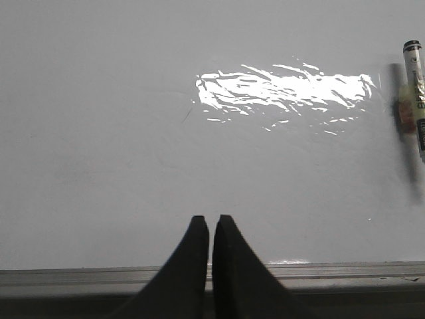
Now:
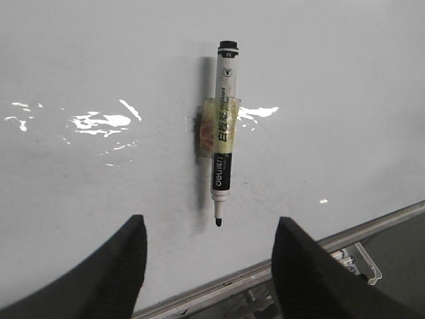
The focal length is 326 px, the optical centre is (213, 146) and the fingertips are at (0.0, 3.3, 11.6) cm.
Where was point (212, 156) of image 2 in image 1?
[415, 124]
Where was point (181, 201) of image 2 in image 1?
[392, 170]
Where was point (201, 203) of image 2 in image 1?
[413, 176]
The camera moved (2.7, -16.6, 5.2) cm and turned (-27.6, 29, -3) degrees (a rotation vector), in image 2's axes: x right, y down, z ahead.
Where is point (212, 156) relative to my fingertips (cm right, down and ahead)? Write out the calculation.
In image 1: (415, 124)
Lens distortion: small
With the camera's turn undone = (415, 124) rotated by (27.6, -29, 3) degrees = (245, -30)
Disparity in y = -30 − 156 = -186 px
Pixels from centre = -30 − 146 = -176 px
Depth = (focal length × move down − pixels from centre × move ahead) ÷ disparity = (326 × (-16.6) − (-176) × 5.2) ÷ (-186) = (-5411.6 − (-915.2)) ÷ (-186) = -4496.4 ÷ (-186) = 24.2 cm
Right of the camera = (x − centre x) × depth ÷ focal length = (212 − 213) × 24.2 ÷ 326 = -0.1 cm
Down from the camera = (y − centre y) × depth ÷ focal length = (156 − 146) × 24.2 ÷ 326 = 0.7 cm
From the fingertips = (right, down, depth) − fingertips = (-0.1, 0.7, 24.2) − (0.0, 3.3, 11.6) = (-0.1, -2.6, 12.6) cm
If I closed now, would that point be between the fingertips? no
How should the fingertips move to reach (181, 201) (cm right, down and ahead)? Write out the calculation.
In image 1: (392, 170)
Lens distortion: small
With the camera's turn undone = (392, 170) rotated by (27.6, -29, 3) degrees = (218, 14)
Disparity in y = 14 − 201 = -187 px
Pixels from centre = 14 − 146 = -132 px
Depth = (focal length × move down − pixels from centre × move ahead) ÷ disparity = (326 × (-16.6) − (-132) × 5.2) ÷ (-187) = (-5411.6 − (-686.4)) ÷ (-187) = -4725.2 ÷ (-187) = 25.3 cm
Right of the camera = (x − centre x) × depth ÷ focal length = (181 − 213) × 25.3 ÷ 326 = -2.5 cm
Down from the camera = (y − centre y) × depth ÷ focal length = (201 − 146) × 25.3 ÷ 326 = 4.3 cm
From the fingertips = (right, down, depth) − fingertips = (-2.5, 4.3, 25.3) − (0.0, 3.3, 11.6) = (-2.5, 1.0, 13.7) cm
If I closed now, would that point be between the fingertips? no
